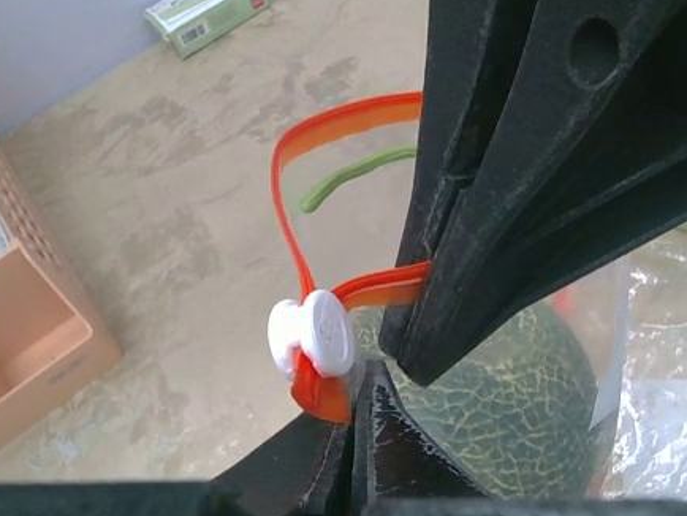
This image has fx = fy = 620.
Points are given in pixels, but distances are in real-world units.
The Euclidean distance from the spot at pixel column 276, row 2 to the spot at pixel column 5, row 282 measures 15.6 in.
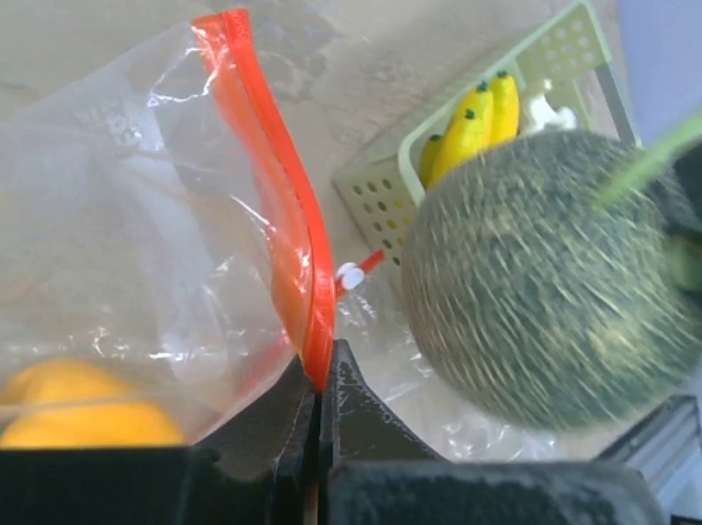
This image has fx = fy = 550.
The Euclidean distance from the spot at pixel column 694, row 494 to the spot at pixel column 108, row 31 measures 35.1 in.
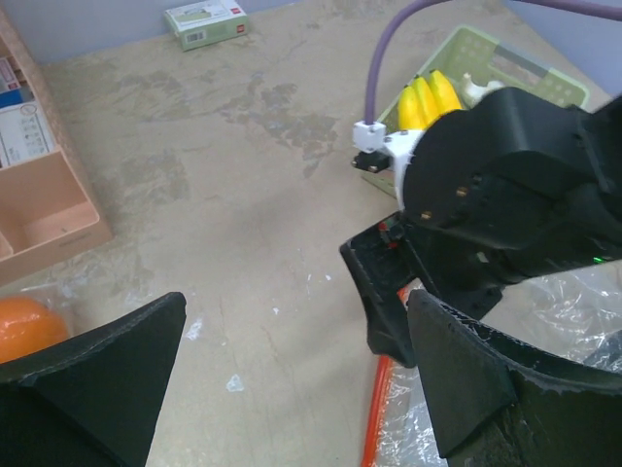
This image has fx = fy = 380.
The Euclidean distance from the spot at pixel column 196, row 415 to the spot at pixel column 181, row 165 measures 11.7 in.
